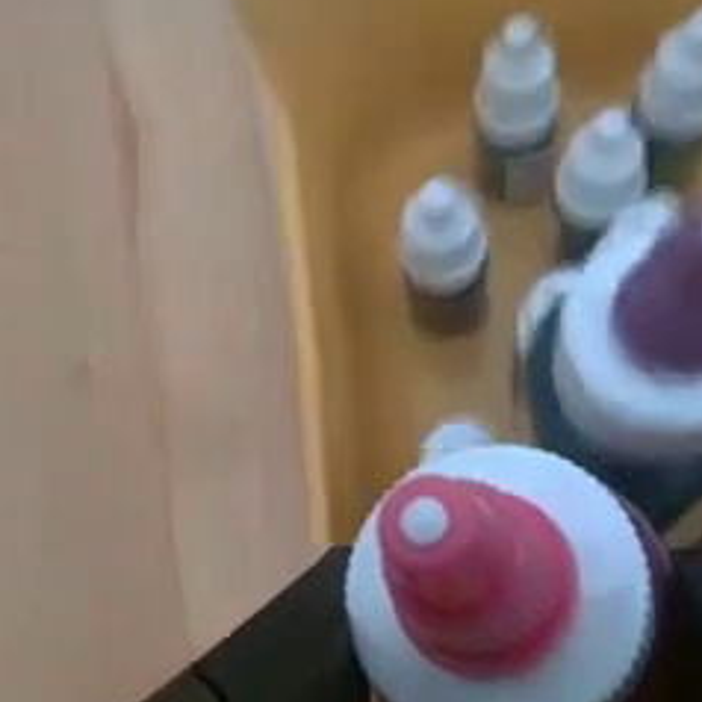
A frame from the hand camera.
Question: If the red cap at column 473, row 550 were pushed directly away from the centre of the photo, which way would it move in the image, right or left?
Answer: right

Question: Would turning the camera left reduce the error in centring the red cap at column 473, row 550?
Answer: no

